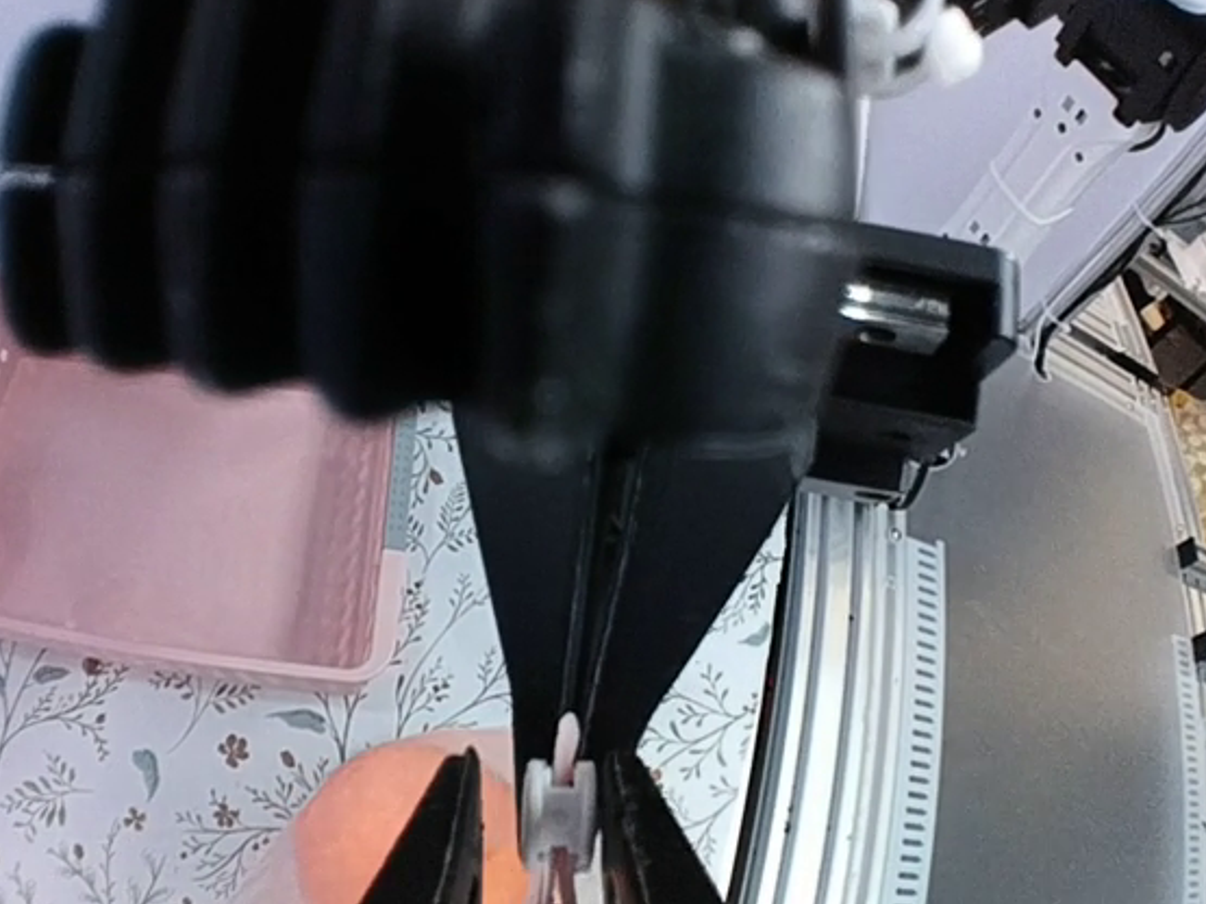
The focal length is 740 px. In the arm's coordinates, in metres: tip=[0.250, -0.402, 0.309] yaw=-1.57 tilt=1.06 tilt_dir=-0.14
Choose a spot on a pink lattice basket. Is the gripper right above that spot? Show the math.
Pink lattice basket: at (72, 505)
Going straight down, the gripper lands at: (534, 786)
Error right in the picture ≈ -0.218 m
Error up in the picture ≈ 0.160 m
Picture right, in the arm's axes = (cos(yaw), sin(yaw)) = (cos(-1.57), sin(-1.57)) = (0.001, -1.000)
Picture up, in the arm's axes = (-sin(yaw), cos(yaw)) = (1.000, 0.001)
Move = error right · picture right + error up · picture up = -0.218 · (0.001, -1.000) + 0.160 · (1.000, 0.001) = (0.160, 0.218) m
Goal = tip + move = (0.250, -0.402) + (0.160, 0.218) = (0.410, -0.184) m
Distance to move = √(0.160² + 0.218²) = 0.270 m
Lined up (within 0.02 m)? 0.270 ≥ 0.02, so no
